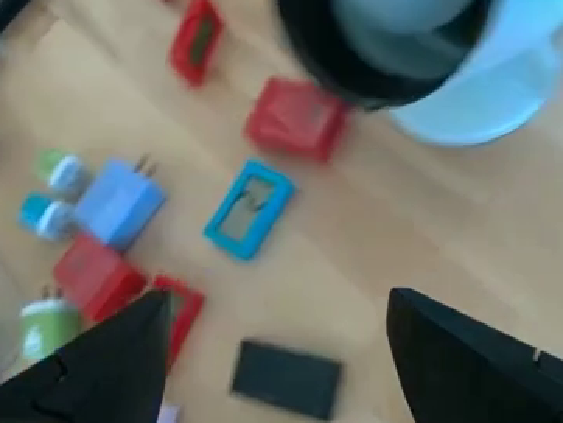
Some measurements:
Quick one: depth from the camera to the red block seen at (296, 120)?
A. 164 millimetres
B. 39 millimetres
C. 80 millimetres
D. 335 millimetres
D
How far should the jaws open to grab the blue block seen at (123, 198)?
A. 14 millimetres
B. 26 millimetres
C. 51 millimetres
C
